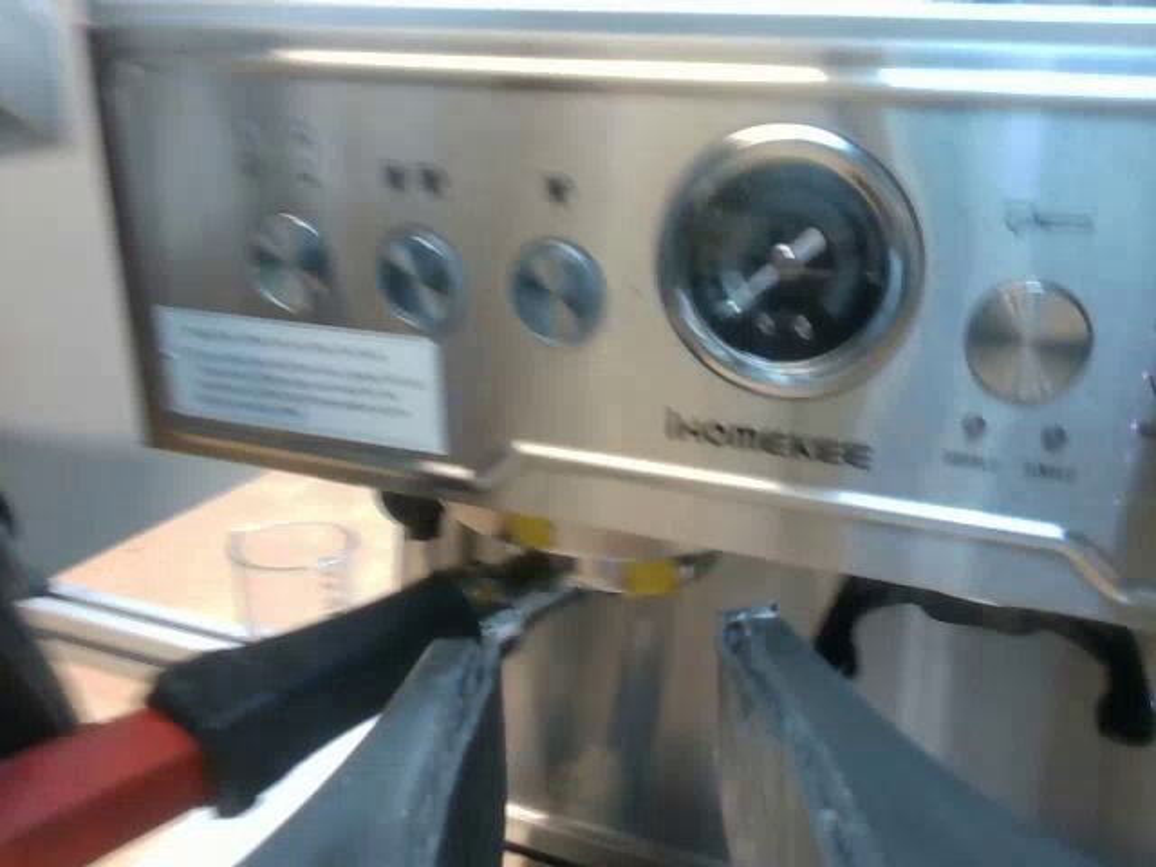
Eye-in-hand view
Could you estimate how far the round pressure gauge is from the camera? 19.2 cm
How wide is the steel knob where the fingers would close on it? 1.9 cm
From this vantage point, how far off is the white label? 24.3 cm
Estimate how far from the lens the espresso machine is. 20.9 cm
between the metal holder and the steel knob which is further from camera the metal holder
